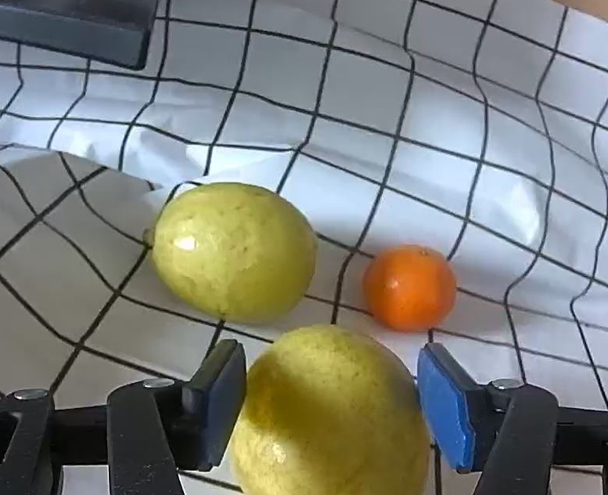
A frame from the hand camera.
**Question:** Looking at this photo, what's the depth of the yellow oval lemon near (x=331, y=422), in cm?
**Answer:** Maybe 13.9 centimetres.

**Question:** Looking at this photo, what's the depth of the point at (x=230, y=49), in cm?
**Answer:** Maybe 31.5 centimetres.

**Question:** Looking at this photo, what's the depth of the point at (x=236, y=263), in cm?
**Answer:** Maybe 22.1 centimetres.

